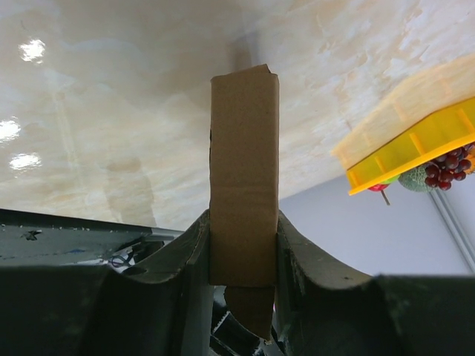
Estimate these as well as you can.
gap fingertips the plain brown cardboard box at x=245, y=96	6 cm
